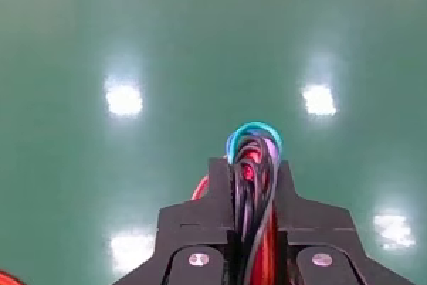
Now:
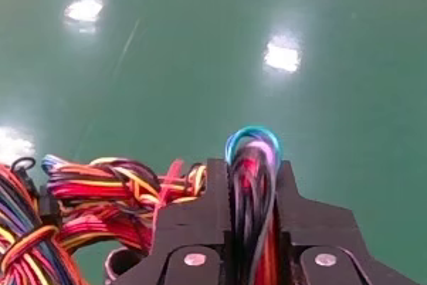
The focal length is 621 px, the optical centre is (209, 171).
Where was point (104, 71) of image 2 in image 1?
out of view
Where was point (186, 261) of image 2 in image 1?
on the gripper
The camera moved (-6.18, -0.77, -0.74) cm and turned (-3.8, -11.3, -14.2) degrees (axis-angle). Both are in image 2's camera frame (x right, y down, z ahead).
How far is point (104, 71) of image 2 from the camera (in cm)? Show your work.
In image 1: out of view, so can't triangulate
Depth ≈ 185.9 cm
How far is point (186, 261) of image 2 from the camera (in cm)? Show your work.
In image 1: it moves with the camera, so can't triangulate
Depth ≈ 11.6 cm
